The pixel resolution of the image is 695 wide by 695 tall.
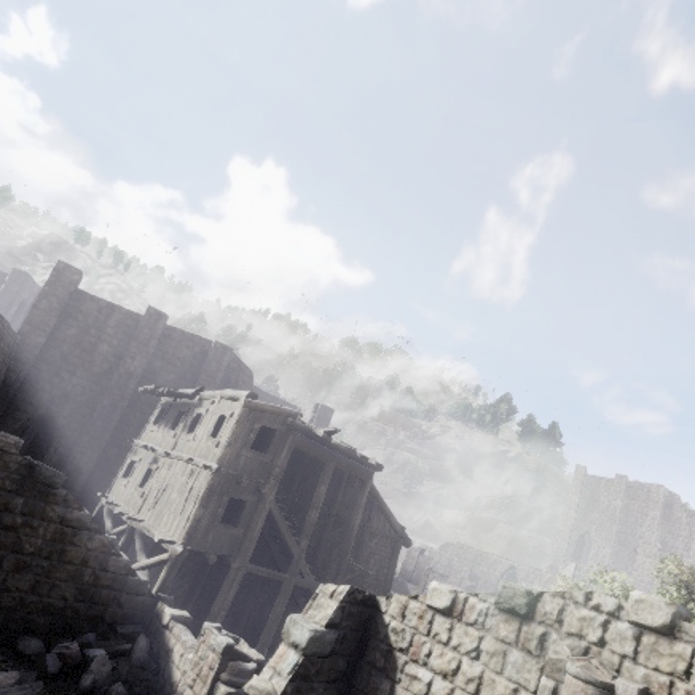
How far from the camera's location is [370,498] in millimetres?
25118

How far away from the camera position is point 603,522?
57474mm

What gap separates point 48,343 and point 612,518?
58951 millimetres

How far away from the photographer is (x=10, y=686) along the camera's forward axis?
37.4 ft

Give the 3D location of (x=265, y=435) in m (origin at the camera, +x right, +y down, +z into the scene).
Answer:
(-3.25, 3.81, 21.41)

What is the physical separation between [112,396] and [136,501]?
10.9m

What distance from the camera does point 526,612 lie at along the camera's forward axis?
7.56 m

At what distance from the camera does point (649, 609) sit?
632cm

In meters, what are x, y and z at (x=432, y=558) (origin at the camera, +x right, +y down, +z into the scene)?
(8.35, 20.57, 46.81)

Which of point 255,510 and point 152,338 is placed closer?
point 255,510

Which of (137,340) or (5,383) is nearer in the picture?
(5,383)

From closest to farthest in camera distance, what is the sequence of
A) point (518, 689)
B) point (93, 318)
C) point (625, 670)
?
point (625, 670) < point (518, 689) < point (93, 318)

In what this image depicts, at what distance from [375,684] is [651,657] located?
201 inches

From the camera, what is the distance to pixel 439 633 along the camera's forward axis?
28.2ft

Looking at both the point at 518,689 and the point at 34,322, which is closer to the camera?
the point at 518,689

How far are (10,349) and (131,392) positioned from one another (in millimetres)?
6387

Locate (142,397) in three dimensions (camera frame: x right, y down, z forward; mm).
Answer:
(-12046, 3296, 32310)

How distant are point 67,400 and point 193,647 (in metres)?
20.6

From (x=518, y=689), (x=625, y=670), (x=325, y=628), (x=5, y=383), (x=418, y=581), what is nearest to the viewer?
(x=625, y=670)

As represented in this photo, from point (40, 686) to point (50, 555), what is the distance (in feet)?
13.6

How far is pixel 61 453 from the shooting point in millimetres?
30152

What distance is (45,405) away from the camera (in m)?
30.2

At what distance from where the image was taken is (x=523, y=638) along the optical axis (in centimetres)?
745
